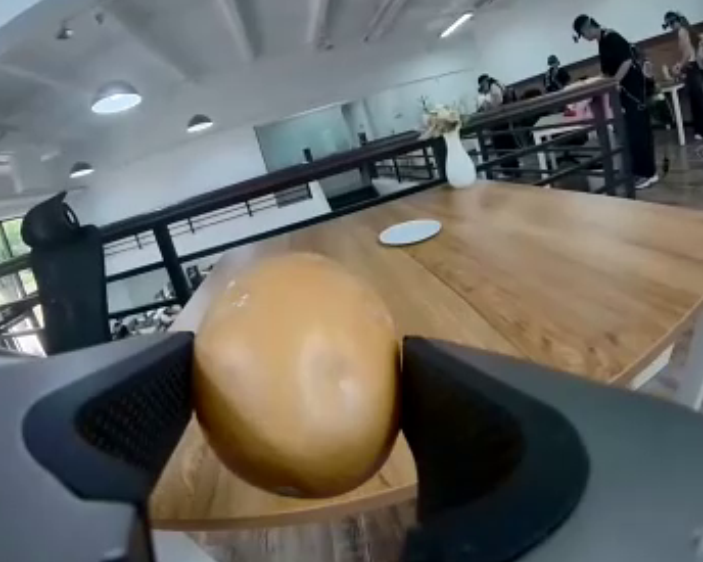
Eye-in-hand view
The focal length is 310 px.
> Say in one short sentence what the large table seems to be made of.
The large table seems to be made of wood.
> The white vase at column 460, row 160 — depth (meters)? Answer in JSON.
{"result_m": 1.02}
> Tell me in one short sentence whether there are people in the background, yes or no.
Yes, there are several people in the background.
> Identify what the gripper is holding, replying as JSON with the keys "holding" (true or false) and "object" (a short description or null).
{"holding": true, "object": "smooth, rounded orange-brown object"}
